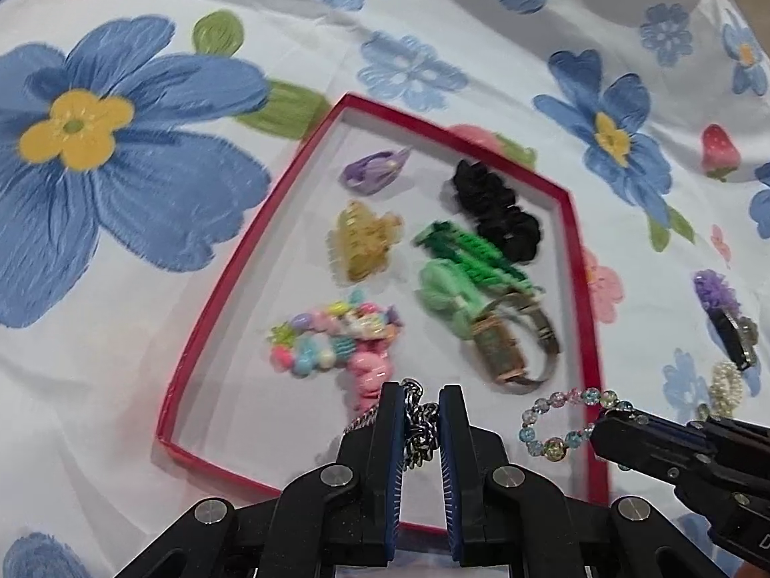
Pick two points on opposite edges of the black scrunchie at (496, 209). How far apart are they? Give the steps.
Real size ≈ 9.0 cm
Opposite edges: (457, 164), (534, 259)
Apparent size = √((534 − 457)² + (259 − 164)²) = 122 px
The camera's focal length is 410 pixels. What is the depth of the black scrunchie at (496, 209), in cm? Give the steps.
Distance = focal length × real size ÷ apparent size = 410 × 9.0 ÷ 122 = 30.2 cm
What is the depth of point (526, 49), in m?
0.446
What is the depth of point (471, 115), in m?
0.371
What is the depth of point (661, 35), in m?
0.445
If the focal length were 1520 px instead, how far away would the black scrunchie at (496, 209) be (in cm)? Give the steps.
Distance = focal length × real size ÷ apparent size = 1520 × 9.0 ÷ 122 = 112.1 cm
